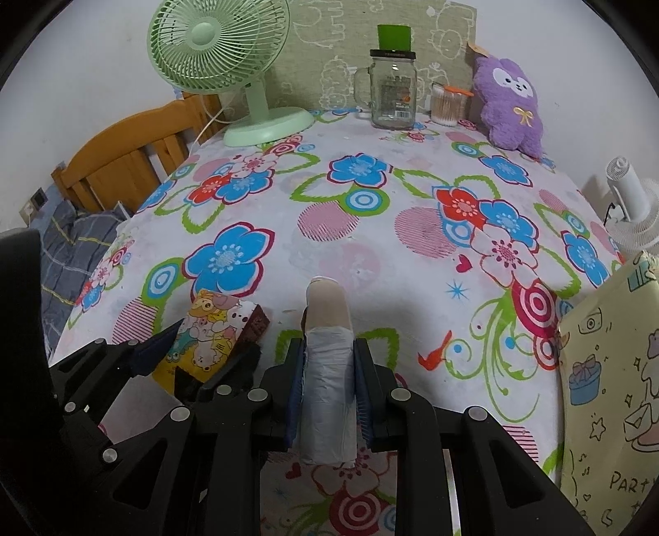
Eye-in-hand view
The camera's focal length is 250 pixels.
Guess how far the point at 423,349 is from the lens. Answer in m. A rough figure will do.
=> It's about 0.14m away.
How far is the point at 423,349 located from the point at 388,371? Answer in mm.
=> Just about 59mm.
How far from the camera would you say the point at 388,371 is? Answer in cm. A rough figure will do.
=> I'd estimate 9cm.
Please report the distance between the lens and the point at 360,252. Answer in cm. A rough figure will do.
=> Looks like 19cm.
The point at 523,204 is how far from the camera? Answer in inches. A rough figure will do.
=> I'd estimate 9in.
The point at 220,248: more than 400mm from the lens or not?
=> No
